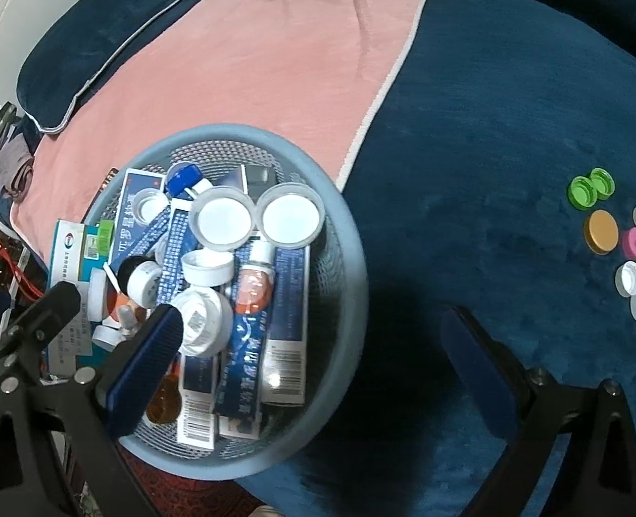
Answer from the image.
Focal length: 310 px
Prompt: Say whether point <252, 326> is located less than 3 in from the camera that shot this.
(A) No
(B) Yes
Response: (A) No

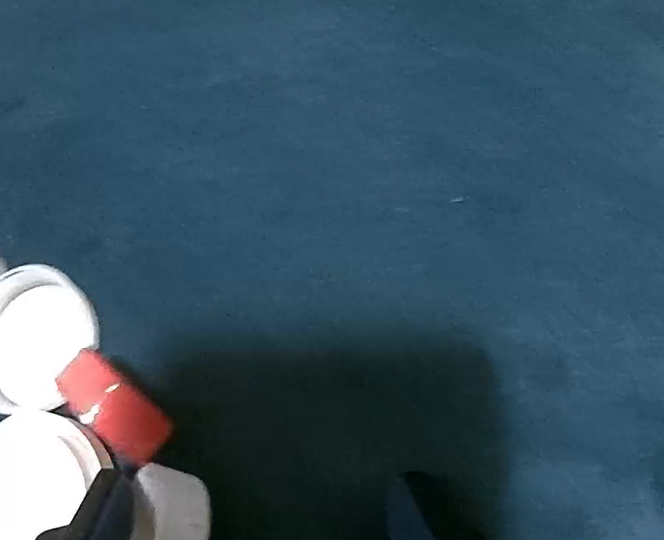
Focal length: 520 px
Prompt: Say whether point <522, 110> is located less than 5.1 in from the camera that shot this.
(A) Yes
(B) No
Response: (B) No

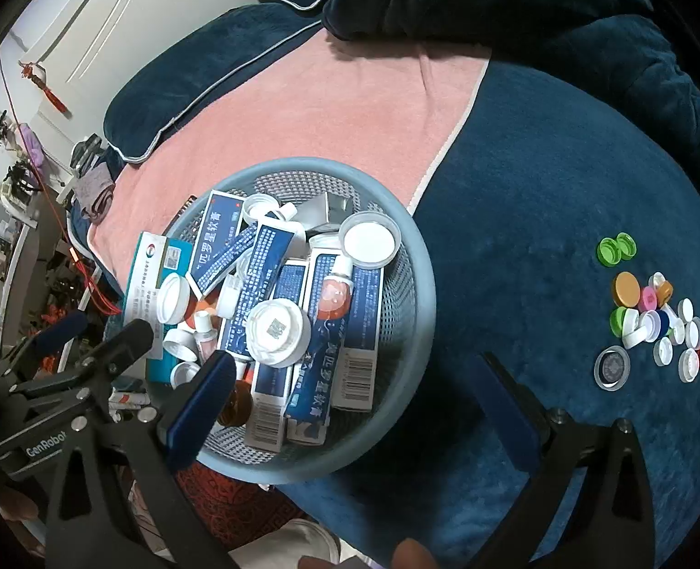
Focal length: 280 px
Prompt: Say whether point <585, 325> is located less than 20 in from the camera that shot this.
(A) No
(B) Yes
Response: (B) Yes

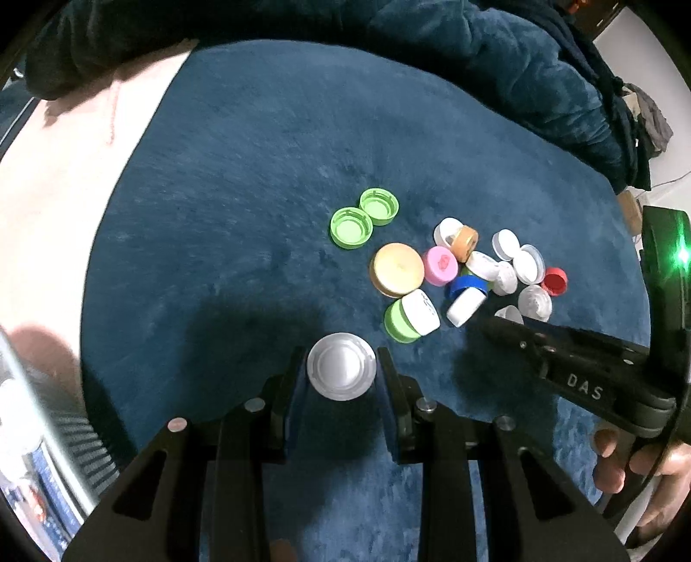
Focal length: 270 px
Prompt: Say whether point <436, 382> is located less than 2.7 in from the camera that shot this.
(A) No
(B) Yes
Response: (A) No

